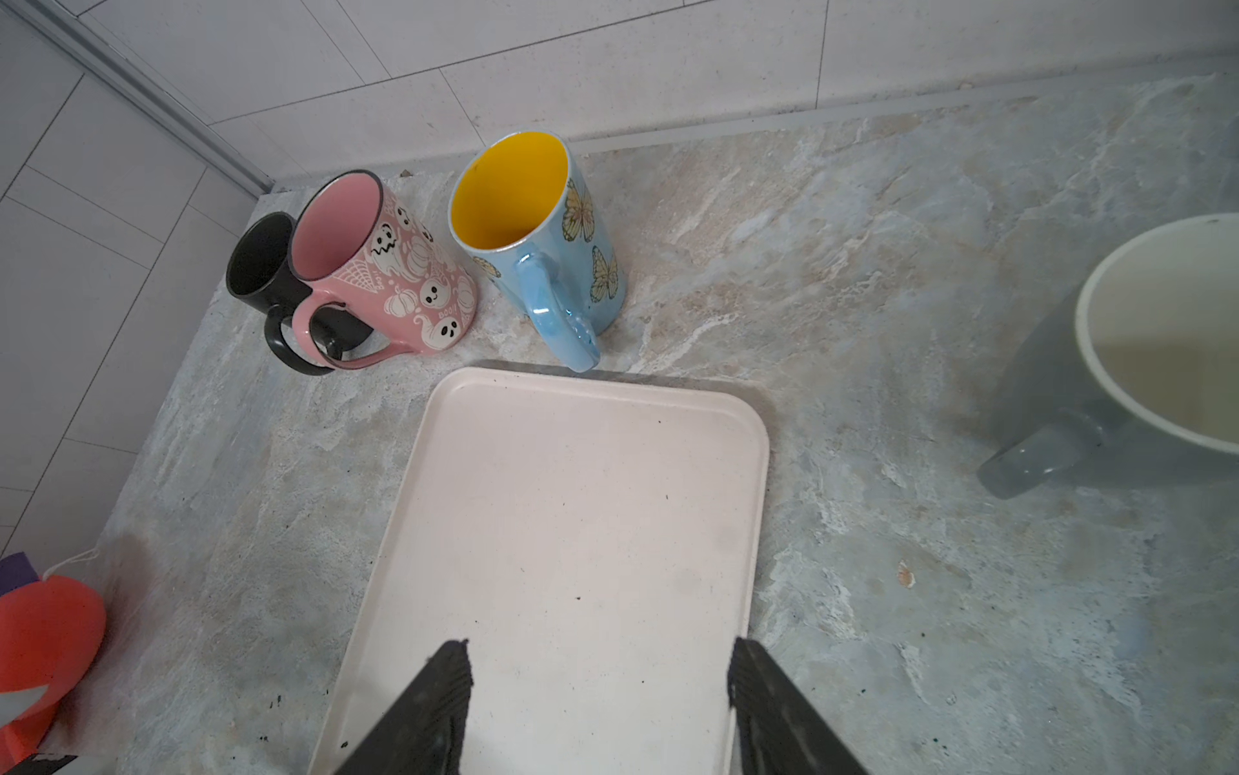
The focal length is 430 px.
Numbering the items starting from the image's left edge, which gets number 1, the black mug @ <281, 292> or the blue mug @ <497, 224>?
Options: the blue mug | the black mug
the black mug
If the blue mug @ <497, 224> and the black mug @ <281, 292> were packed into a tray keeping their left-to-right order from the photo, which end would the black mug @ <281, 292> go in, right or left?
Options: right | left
left
